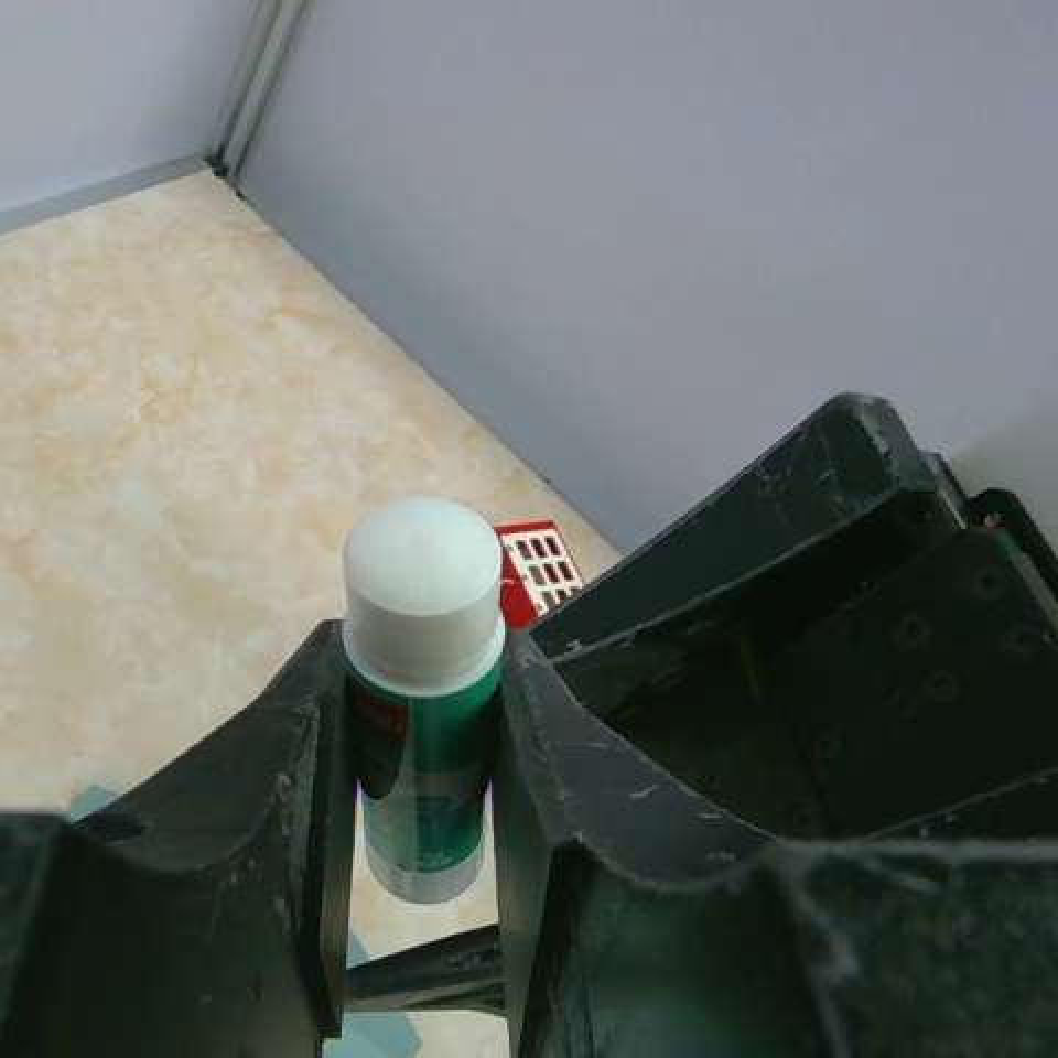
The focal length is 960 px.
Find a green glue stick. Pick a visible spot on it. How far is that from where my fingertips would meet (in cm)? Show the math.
Where the fingertips would meet: pixel (420, 653), depth ≈ 14.9 cm
Green glue stick: pixel (422, 560), depth ≈ 10.5 cm
Forward = object depth - fingertip depth = 10.5 - 14.9 = -4.4 cm
Right of the fingertips ≈ 0.0 cm
Down from the fingertips ≈ -1.6 cm
Total distance = √(forward² + right² + down²) = √((-4.4)² + 0.0² + (-1.6)²) = 4.7 cm
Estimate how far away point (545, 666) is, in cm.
12.3
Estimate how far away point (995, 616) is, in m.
0.145
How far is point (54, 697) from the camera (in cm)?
51.7
